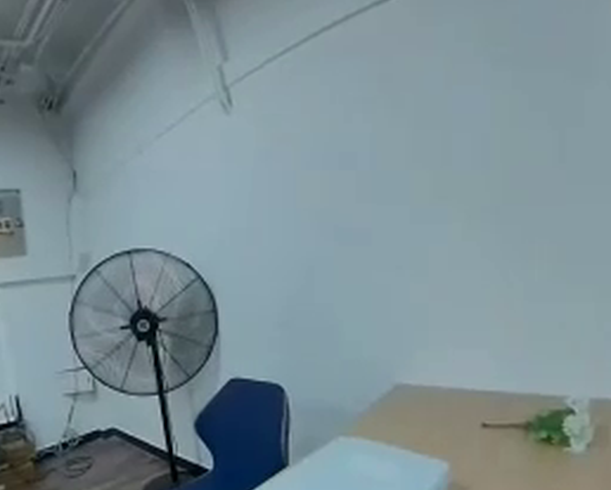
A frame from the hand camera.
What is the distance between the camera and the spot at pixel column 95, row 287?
2086 millimetres
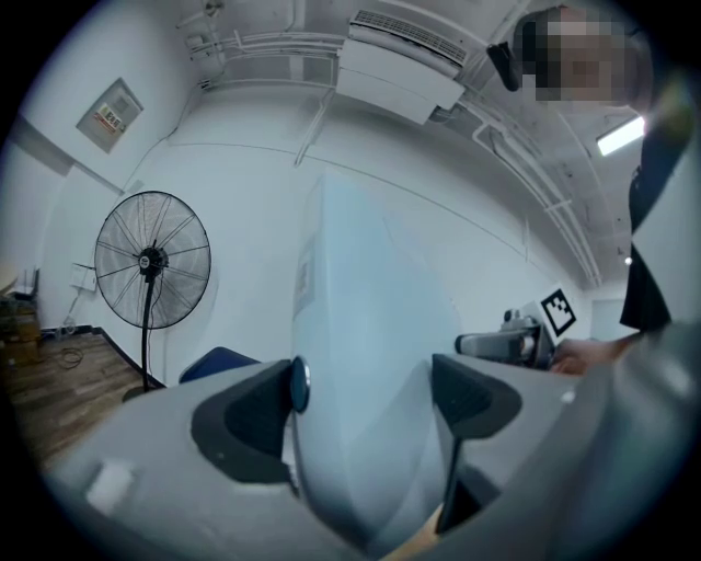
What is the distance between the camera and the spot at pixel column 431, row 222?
1559 millimetres
